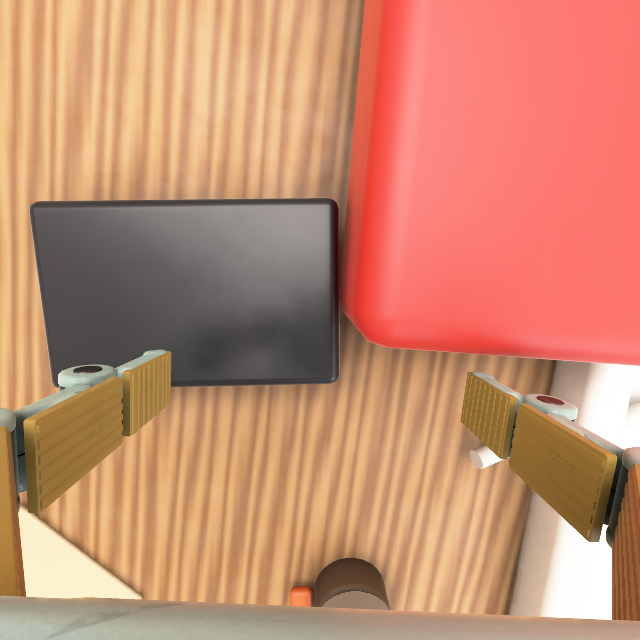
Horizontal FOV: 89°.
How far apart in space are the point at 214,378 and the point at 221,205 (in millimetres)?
126

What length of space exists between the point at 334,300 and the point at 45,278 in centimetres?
20.7

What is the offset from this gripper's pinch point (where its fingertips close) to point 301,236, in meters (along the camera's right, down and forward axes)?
(-0.013, -0.100, 0.034)

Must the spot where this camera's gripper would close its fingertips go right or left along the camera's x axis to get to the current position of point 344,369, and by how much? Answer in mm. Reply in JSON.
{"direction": "right", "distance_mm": 22}

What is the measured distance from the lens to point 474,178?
14.6cm

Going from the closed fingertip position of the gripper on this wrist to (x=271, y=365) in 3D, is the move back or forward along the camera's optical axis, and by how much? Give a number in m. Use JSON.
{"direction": "forward", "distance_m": 0.047}

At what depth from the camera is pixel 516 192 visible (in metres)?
0.147

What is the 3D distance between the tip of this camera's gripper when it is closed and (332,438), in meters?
0.126

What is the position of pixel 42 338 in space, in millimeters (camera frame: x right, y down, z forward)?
(-242, 16, 281)

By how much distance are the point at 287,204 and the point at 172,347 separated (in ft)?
0.439

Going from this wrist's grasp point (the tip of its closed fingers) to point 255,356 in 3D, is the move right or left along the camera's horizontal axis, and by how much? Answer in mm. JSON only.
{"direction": "left", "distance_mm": 48}

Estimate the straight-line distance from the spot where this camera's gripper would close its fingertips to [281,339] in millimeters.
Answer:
59

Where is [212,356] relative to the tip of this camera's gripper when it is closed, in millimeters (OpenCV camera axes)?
(-80, -13, 45)

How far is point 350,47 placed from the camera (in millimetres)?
255

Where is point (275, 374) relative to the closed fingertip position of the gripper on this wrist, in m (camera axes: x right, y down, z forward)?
(-0.033, 0.001, 0.048)

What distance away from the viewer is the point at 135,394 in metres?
0.153

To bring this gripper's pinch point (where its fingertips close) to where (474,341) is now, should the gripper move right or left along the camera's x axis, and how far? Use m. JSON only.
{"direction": "right", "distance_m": 0.076}

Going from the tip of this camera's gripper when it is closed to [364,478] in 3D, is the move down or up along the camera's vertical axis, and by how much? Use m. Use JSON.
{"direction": "down", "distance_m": 0.110}

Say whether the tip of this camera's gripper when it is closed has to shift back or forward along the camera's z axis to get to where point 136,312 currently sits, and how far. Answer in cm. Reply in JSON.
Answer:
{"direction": "forward", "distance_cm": 3.9}

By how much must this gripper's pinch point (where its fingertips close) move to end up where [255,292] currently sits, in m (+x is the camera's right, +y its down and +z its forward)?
(-0.047, -0.060, 0.039)
